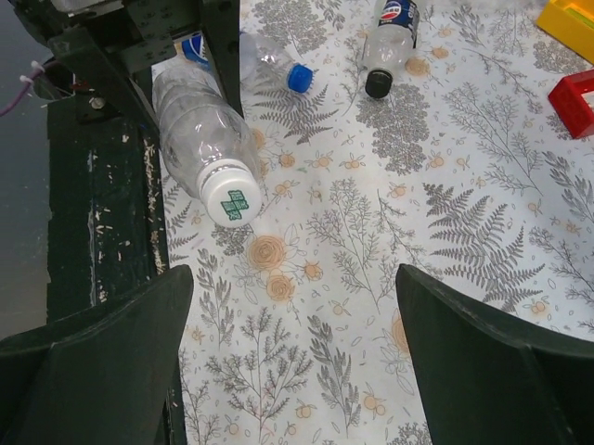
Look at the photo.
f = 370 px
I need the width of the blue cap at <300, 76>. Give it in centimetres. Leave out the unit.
2.9

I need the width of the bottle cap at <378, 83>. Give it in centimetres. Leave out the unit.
2.8

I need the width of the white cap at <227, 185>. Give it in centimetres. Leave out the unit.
2.8

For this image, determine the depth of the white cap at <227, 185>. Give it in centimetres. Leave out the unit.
17.9

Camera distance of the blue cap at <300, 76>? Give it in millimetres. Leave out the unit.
427

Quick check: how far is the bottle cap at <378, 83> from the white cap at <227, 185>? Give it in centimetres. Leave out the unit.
31.3

